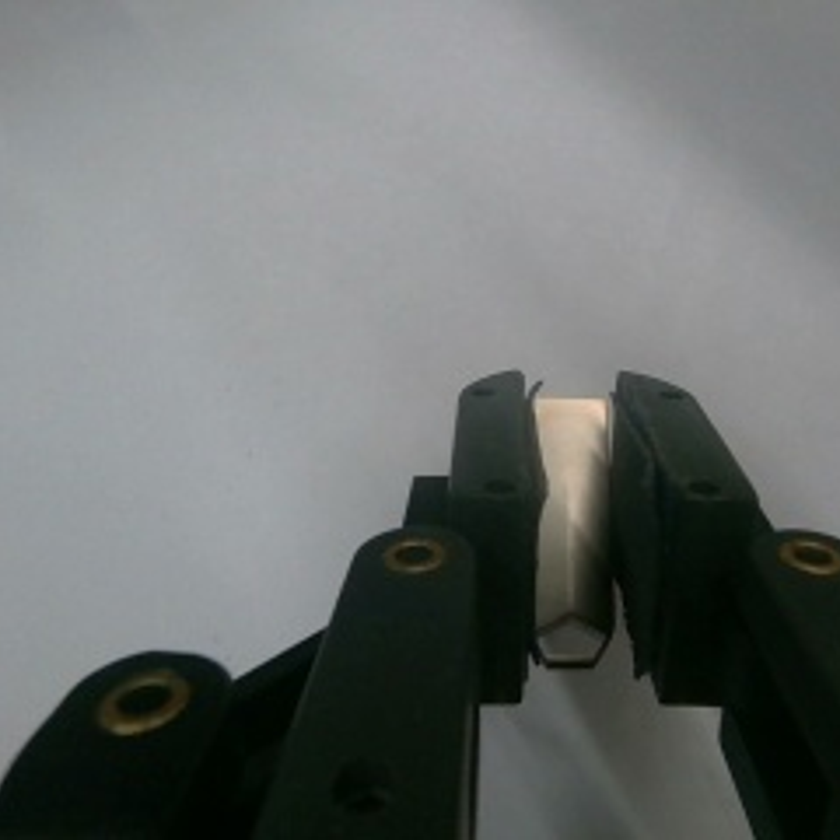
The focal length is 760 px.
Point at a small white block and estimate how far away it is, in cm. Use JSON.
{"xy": [575, 523], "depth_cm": 9.4}
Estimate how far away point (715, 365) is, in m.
0.130
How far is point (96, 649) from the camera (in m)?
0.112
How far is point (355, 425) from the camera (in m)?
0.128
